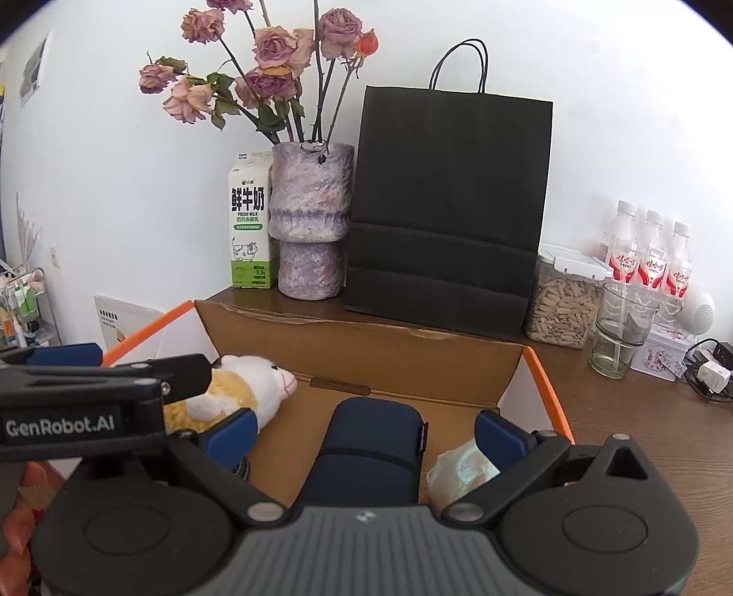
The distance between the lens and pixel [416, 334] is 0.286 meters.
As the crow flies, pixel [562, 151] to pixel [303, 488] is 0.549 meters.
The depth at pixel [562, 151] is 0.409 meters.
